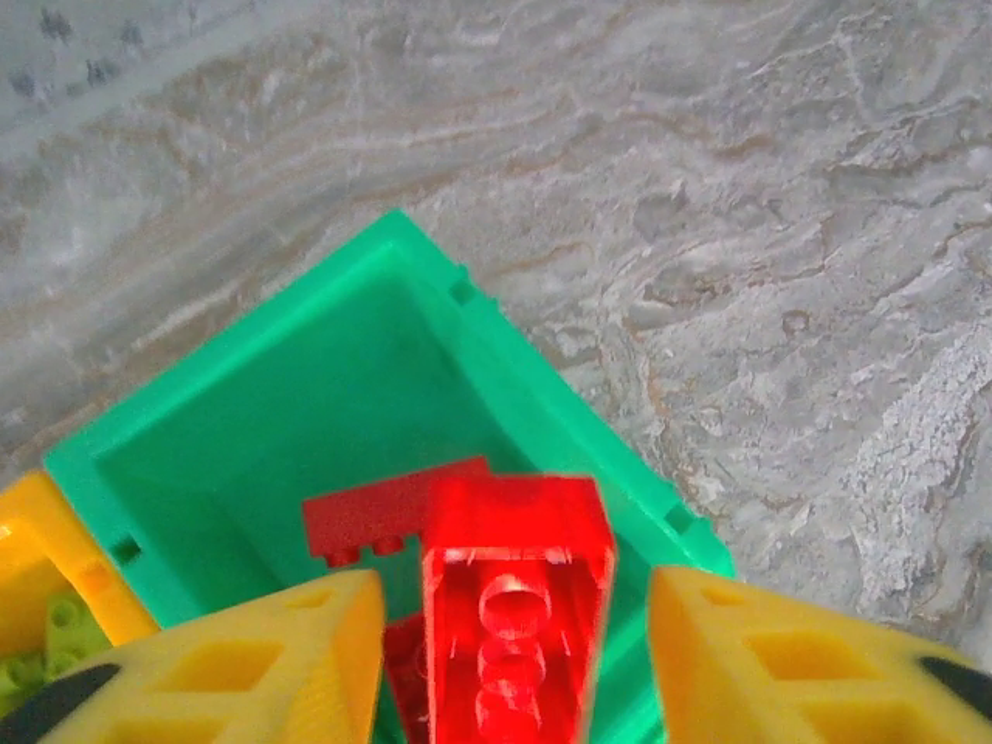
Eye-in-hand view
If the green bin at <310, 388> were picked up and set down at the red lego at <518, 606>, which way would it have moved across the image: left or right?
Right.
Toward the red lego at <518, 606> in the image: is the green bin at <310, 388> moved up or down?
Down.
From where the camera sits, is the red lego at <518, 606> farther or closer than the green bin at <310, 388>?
Closer.
